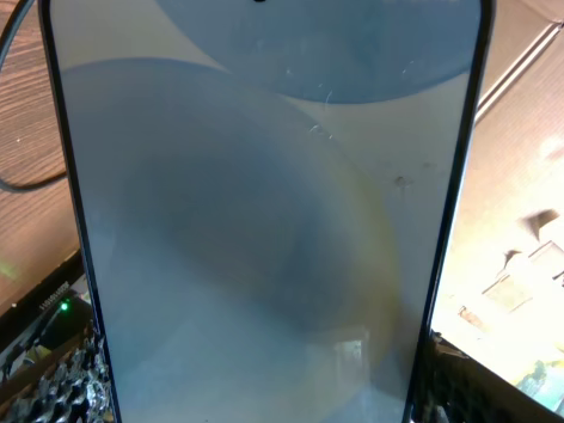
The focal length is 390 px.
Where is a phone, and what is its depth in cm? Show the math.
Location: (267, 115)
Opposite edges: (77, 212), (453, 212)
Apparent size = 453 - 77 = 376 px
Real size ≈ 7.5 cm
Depth = focal length · real size / apparent size = 390 · 7.5 / 376 = 7.8 cm
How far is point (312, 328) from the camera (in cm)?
8.6
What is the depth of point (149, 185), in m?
0.076
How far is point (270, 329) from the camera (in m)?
0.087
